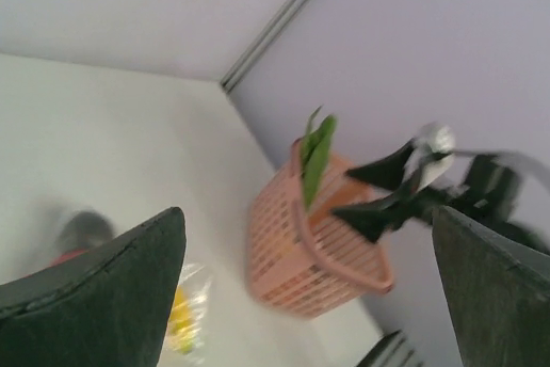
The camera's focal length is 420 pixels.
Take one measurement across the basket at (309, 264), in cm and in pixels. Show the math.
True size ≈ 25.5 cm
Edge pixels: (290, 159), (328, 309)
Size in the image = √((328 − 290)² + (309 − 159)²) = 155 px
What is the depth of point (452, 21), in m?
0.790
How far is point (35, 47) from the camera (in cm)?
66.6
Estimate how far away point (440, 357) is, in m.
0.857
